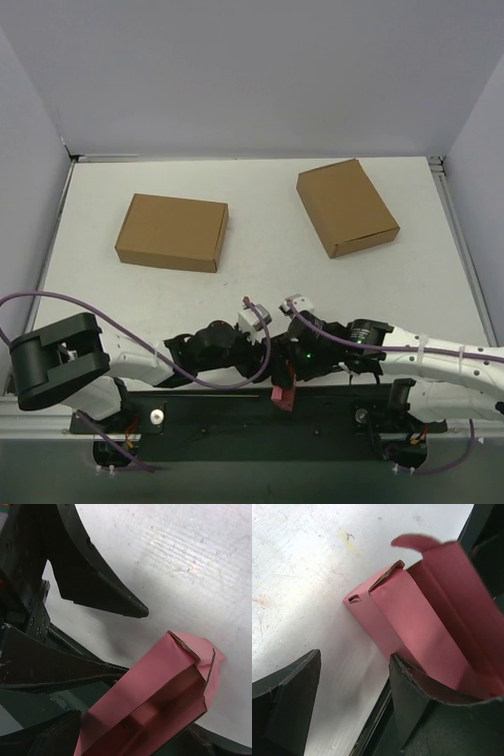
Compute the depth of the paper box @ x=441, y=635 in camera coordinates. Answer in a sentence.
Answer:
The estimated depth of the paper box @ x=441, y=635 from the camera is 121 millimetres.
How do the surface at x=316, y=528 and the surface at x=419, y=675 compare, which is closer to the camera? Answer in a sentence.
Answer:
From the camera's viewpoint, the closer of the surface at x=316, y=528 and the surface at x=419, y=675 is the surface at x=419, y=675.
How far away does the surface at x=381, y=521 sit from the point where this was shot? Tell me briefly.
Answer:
The depth of the surface at x=381, y=521 is 216 millimetres.
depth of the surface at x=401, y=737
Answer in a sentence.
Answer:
From where the picture was taken, the surface at x=401, y=737 is about 105 millimetres away.
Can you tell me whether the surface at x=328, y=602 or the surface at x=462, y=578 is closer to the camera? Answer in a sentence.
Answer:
Depth-wise, of the surface at x=328, y=602 and the surface at x=462, y=578, the nearer is the surface at x=462, y=578.
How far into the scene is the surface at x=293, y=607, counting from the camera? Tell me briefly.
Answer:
The scene depth at the surface at x=293, y=607 is 157 millimetres.
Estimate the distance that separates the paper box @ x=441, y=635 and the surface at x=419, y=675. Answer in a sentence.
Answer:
The distance of the paper box @ x=441, y=635 from the surface at x=419, y=675 is about 32 millimetres.
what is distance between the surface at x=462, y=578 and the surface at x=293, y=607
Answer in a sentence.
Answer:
The straight-line distance between the surface at x=462, y=578 and the surface at x=293, y=607 is 119 millimetres.
